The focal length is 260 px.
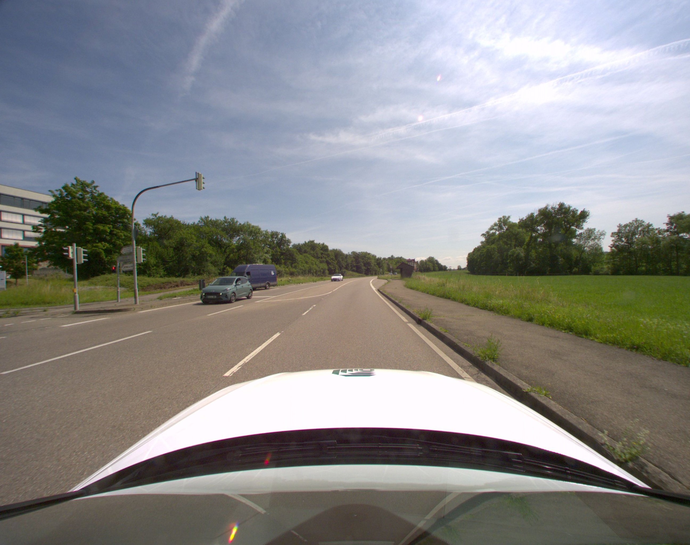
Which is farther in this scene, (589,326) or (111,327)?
(111,327)

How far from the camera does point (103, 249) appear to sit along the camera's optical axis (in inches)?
1186

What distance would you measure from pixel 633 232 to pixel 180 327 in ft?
361

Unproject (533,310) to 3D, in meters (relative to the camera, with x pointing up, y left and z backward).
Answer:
(-1.04, -4.88, -6.84)

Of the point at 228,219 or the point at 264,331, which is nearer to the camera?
the point at 264,331

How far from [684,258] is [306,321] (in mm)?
98577

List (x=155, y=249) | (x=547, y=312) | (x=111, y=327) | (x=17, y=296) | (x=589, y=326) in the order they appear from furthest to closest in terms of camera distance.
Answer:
(x=155, y=249) > (x=17, y=296) > (x=111, y=327) > (x=547, y=312) > (x=589, y=326)

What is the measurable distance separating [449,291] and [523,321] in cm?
626

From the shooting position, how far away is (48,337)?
687 cm

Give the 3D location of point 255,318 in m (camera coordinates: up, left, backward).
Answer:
(-1.66, 3.35, -9.16)

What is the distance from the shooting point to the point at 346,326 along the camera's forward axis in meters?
7.46

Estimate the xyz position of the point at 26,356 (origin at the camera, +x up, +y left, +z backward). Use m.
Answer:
(-1.68, 6.44, -5.14)

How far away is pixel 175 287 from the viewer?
32064mm

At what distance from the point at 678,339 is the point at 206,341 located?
28.1ft

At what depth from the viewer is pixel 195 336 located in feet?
21.5

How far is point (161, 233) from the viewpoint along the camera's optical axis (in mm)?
37799

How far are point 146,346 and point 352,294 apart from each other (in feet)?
45.2

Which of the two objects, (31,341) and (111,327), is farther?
(111,327)

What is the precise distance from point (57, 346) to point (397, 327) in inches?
319

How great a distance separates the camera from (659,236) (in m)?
66.8

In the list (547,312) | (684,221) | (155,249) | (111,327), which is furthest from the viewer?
(684,221)

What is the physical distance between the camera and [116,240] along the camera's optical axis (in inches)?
1256

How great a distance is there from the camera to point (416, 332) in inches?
251
